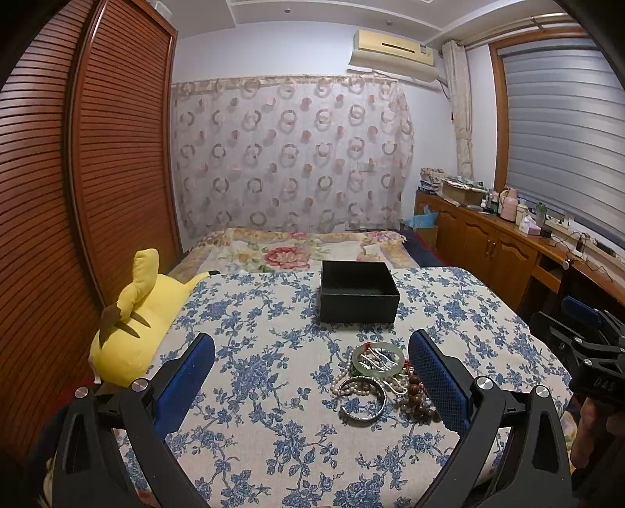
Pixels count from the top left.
What distance is the surface at (208,195) from the camera at?
[a] 73.5 cm
[b] 123.1 cm
[c] 206.2 cm
Answer: [c]
Estimate the distance that separates the surface at (184,289) and the floral worktop at pixel (273,448).
[a] 59.8 cm
[b] 120.6 cm
[c] 171.1 cm
[d] 84.9 cm
Answer: [a]
Out of the surface at (184,289) and the surface at (463,149), which is closer in?
[a] the surface at (463,149)
[b] the surface at (184,289)
Answer: [b]
Not the pixel distance, the real one: how far is the surface at (402,108) from the surface at (463,149)?
[a] 71.3 cm
[b] 133.1 cm
[c] 463.3 cm
[d] 248.3 cm
Answer: [a]
Is the floral worktop at pixel (273,448) out past 8.2 cm from the camera?
[a] Yes
[b] No
Answer: [a]
Give me the direct distance from the surface at (208,195) to the surface at (402,362).
[a] 223.3 cm
[b] 149.9 cm
Answer: [a]
At what distance from the camera does the surface at (506,164) appear?
[a] 142.1 cm
[b] 94.6 cm
Answer: [a]
What's the distance from my viewpoint to the surface at (479,381)?
[a] 18.7 cm
[b] 6.3 cm
[c] 32.3 cm
[d] 10.8 cm
Answer: [b]
